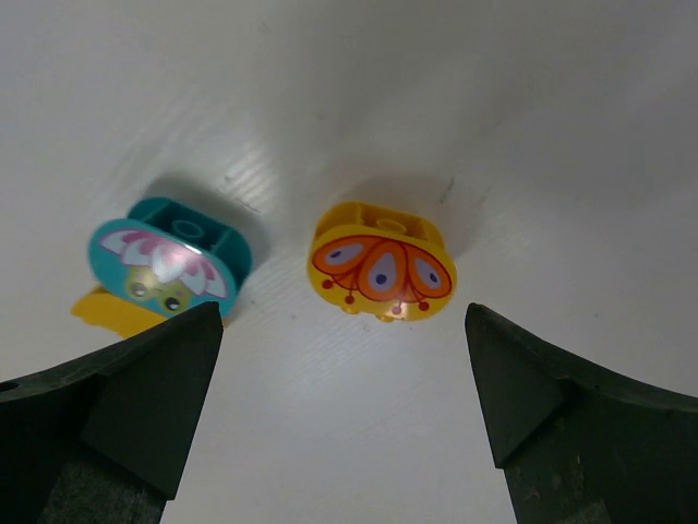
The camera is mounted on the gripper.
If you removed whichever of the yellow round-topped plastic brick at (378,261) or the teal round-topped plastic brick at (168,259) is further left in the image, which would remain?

the yellow round-topped plastic brick

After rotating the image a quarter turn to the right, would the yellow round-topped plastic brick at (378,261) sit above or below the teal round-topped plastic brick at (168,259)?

below

